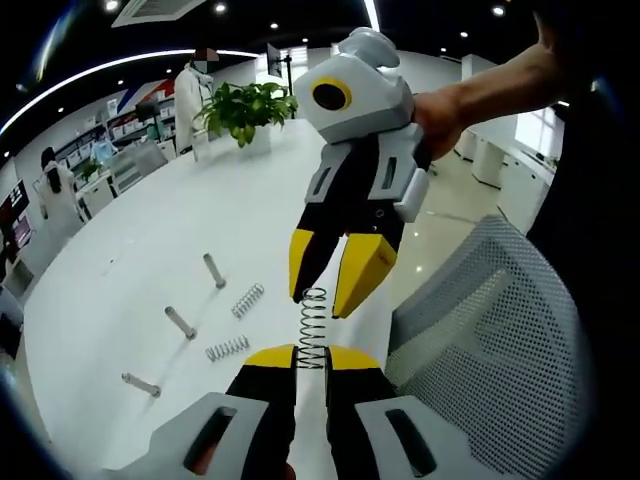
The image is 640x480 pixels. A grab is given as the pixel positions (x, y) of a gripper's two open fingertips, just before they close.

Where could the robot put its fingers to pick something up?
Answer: [[229, 320], [264, 281]]

